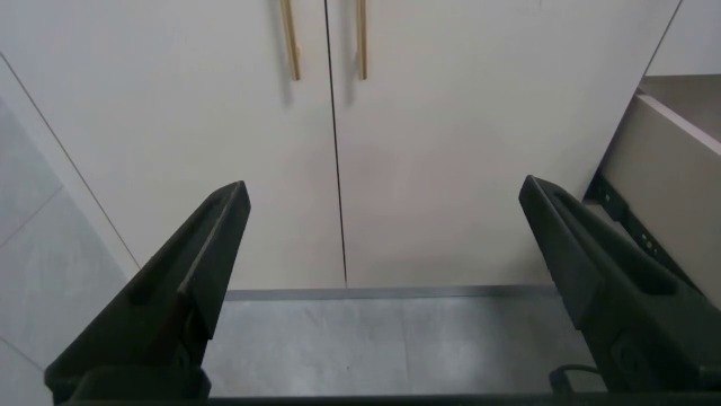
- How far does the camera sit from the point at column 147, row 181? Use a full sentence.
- The estimated depth of the point at column 147, row 181 from the camera is 55.7 cm.
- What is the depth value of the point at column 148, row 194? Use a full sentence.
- From the lens, the point at column 148, row 194 is about 57.4 cm away.
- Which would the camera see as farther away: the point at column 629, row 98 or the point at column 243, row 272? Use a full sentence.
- In terms of distance to the camera, between the point at column 629, row 98 and the point at column 243, row 272 the larger belongs to the point at column 243, row 272.
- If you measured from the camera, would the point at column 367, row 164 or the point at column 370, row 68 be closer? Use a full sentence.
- In the depth comparison of the point at column 367, row 164 and the point at column 370, row 68, the closer one is the point at column 370, row 68.
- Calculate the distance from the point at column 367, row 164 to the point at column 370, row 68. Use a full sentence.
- As the crow flies, the point at column 367, row 164 to the point at column 370, row 68 is 13.9 cm.
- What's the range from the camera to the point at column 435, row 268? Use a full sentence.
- The distance between the lens and the point at column 435, row 268 is 69.0 cm.
